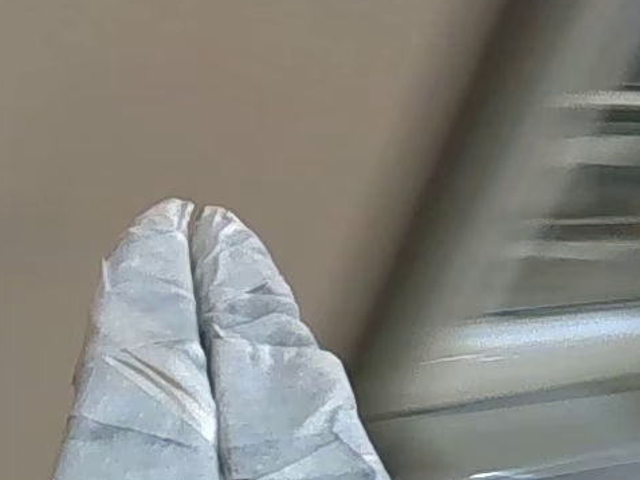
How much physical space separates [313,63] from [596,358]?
1.219 ft

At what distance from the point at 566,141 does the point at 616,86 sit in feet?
0.128

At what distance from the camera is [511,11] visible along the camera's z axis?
473 mm

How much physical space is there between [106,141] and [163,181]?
1.54 inches

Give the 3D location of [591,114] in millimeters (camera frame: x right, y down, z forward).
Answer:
(144, -68, 537)

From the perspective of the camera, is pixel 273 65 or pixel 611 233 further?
pixel 611 233

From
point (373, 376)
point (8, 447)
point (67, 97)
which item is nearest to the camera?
point (67, 97)

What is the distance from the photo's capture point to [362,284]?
0.538 metres

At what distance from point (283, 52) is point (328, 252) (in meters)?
0.132

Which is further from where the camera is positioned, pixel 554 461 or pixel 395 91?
pixel 554 461

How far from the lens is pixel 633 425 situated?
688 millimetres

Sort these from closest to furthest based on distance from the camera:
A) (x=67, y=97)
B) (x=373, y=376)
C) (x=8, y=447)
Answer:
(x=67, y=97)
(x=8, y=447)
(x=373, y=376)

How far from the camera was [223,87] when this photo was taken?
40.6cm

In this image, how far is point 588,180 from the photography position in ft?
1.937

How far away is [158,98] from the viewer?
1.282ft

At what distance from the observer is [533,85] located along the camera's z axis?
1.584ft

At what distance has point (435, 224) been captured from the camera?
0.530m

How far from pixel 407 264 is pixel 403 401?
0.100 metres

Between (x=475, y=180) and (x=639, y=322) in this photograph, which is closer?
(x=475, y=180)

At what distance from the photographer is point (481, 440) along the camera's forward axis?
24.27 inches

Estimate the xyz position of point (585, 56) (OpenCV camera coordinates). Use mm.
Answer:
(129, -92, 493)

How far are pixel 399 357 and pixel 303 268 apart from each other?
0.110 m

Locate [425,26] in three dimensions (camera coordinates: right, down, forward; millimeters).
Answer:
(47, -103, 452)
